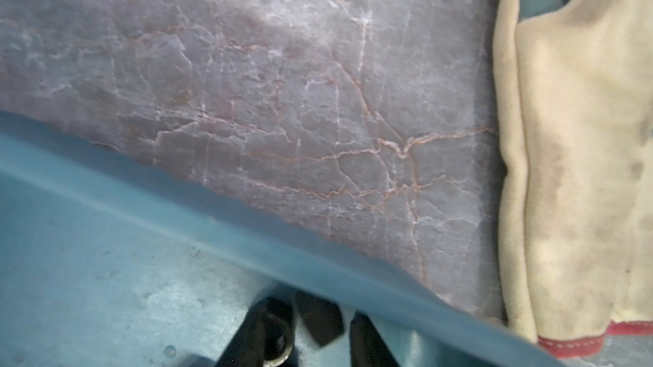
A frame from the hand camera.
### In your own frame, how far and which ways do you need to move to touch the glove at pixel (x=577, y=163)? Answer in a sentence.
The end effector reaches the glove at pixel (x=577, y=163) with its fingertips after moving 0.104 m to the right, 0.054 m up and 0.026 m forward.

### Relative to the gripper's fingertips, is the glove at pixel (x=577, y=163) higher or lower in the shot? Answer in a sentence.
In the shot, the glove at pixel (x=577, y=163) appears higher than the gripper's fingertips.

